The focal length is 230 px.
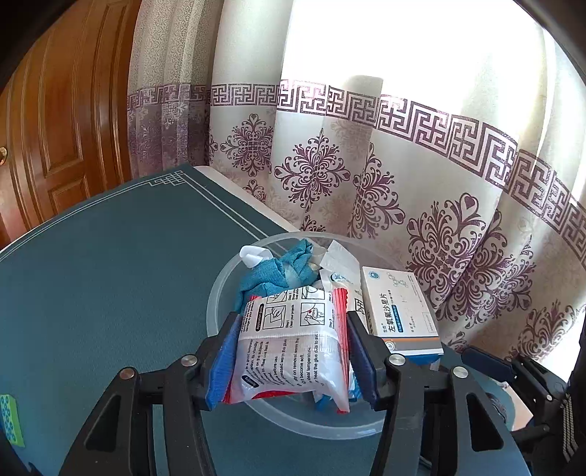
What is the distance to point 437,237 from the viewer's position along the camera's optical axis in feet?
0.651

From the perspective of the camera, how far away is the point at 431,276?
213mm

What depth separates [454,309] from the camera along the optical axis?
20.7 cm

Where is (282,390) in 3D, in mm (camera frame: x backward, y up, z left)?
(-83, -56, 5)

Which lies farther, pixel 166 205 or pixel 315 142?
pixel 166 205

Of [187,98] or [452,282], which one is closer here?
[452,282]

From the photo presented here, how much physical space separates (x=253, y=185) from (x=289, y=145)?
0.771 ft

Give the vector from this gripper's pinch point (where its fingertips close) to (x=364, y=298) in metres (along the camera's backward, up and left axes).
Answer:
(-0.064, -0.003, -0.063)

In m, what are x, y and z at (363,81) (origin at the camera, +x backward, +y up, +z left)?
(-0.251, 0.265, -0.103)

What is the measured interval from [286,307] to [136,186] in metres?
0.456

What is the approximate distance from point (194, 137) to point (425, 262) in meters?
0.601

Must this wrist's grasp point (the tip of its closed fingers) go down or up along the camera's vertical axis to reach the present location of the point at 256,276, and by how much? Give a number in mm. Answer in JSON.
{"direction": "up", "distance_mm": 20}

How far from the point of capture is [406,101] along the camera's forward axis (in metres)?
0.185

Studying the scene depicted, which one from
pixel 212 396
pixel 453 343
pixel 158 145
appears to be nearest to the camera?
pixel 212 396

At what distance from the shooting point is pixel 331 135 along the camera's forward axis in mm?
318

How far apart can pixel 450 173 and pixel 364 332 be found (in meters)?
0.183

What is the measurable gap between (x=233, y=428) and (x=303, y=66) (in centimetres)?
40.5

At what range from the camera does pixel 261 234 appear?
0.313 meters

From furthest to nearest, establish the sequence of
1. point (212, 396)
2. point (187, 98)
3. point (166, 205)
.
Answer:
point (187, 98)
point (166, 205)
point (212, 396)

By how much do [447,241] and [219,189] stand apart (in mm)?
376

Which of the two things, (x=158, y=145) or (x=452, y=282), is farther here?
(x=158, y=145)

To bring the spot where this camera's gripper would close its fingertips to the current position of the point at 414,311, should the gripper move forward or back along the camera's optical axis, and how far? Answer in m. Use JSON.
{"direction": "forward", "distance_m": 0.047}

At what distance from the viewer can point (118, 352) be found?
0.149 meters

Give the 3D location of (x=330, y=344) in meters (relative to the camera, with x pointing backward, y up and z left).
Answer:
(-0.086, -0.035, -0.015)

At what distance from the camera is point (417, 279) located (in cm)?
23.7

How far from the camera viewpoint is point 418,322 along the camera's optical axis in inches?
6.62

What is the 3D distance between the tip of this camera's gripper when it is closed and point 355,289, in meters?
0.079
